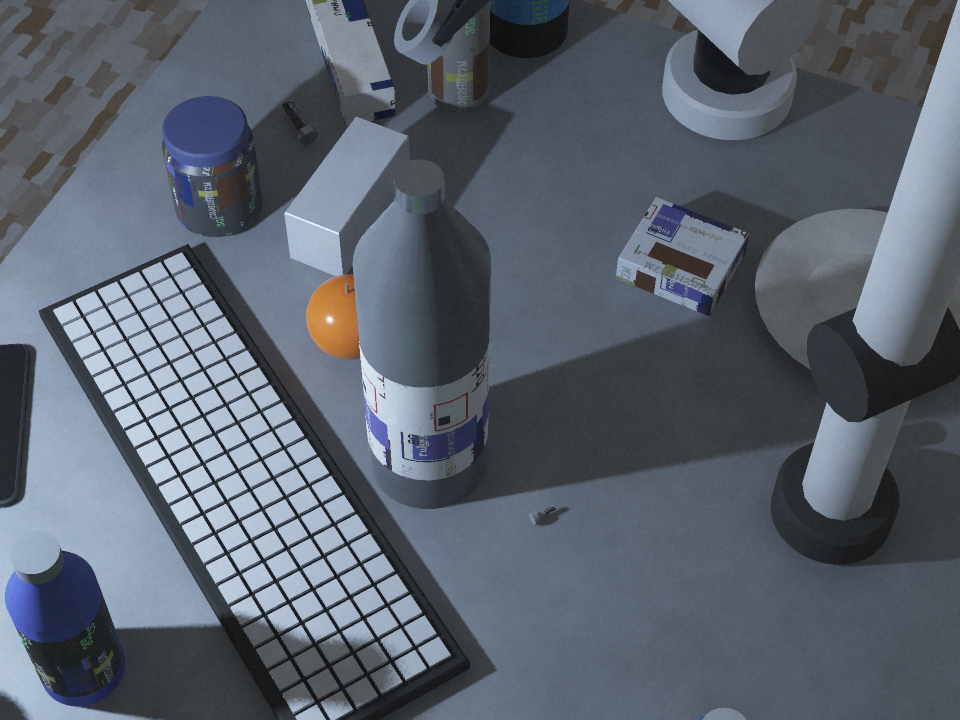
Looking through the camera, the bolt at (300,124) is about 145 cm away.
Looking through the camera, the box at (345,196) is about 134 cm away.
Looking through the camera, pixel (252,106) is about 148 cm away.
